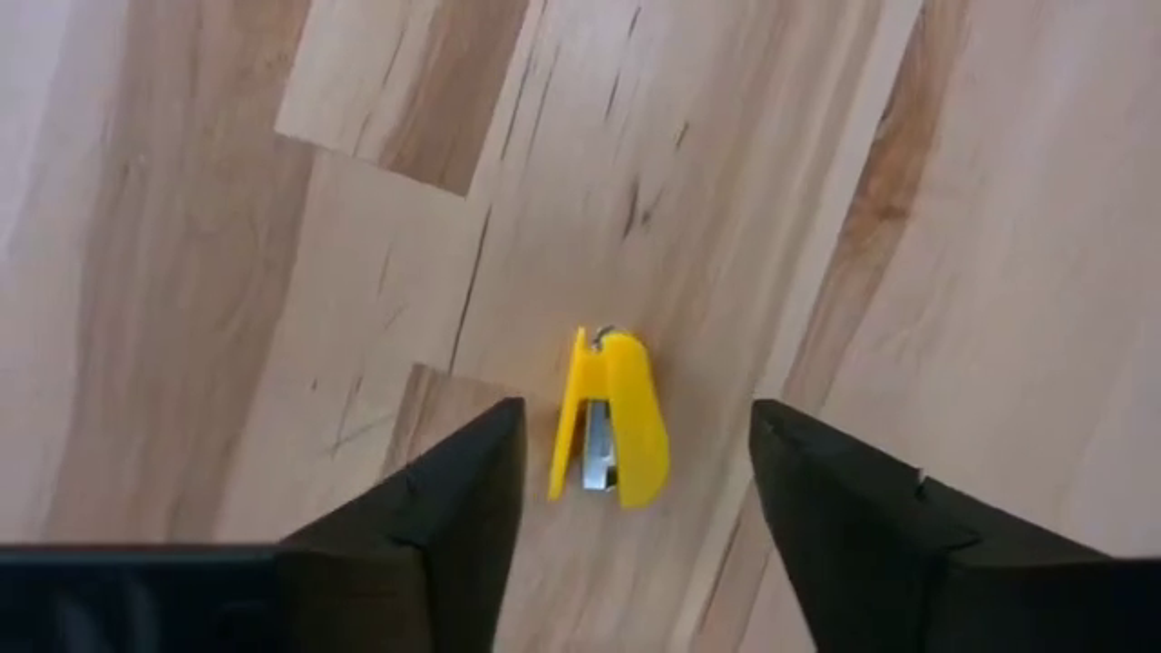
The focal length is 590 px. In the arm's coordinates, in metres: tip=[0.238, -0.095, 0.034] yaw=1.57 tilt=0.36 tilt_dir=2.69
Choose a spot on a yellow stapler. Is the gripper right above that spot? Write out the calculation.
Yellow stapler: pixel (610, 390)
Spot straight below the gripper: (617, 417)
Error right in the picture ≈ -0.002 m
Error up in the picture ≈ 0.006 m
Picture right, in the arm's axes = (cos(yaw), sin(yaw)) = (cos(1.57), sin(1.57)) = (0.001, 1.000)
Picture up, in the arm's axes = (-sin(yaw), cos(yaw)) = (-1.000, 0.001)
Move = error right × picture right + error up × picture up = -0.002 × (0.001, 1.000) + 0.006 × (-1.000, 0.001) = (-0.006, -0.002) m
Goal = tip + move = (0.238, -0.095) + (-0.006, -0.002) = (0.232, -0.097) m
Length of the move = √((-0.006)² + (-0.002)²) = 0.006 m
Lined up (within 0.02 m)? 0.006 < 0.02, so yes
